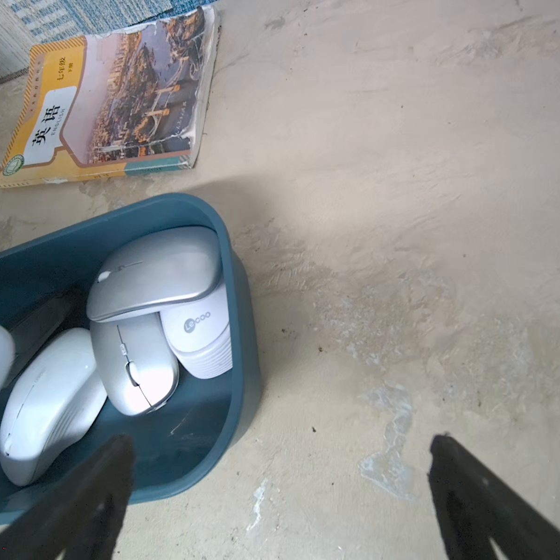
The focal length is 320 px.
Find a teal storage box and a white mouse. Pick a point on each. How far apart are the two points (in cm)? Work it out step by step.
Teal storage box: pixel (181, 436), depth: about 22.5 cm
White mouse: pixel (57, 397), depth: about 23.2 cm
Gap across the image: about 9.7 cm
Depth gap = 23.2 - 22.5 = 0.7 cm
Straight-line distance = sqrt(gap across the image^2 + depth gap^2) = sqrt(9.7^2 + 0.7^2) = 9.7 cm
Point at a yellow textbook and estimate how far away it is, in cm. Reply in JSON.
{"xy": [116, 92], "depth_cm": 35.0}
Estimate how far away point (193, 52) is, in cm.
32.9
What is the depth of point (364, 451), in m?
0.193
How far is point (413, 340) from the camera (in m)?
0.204
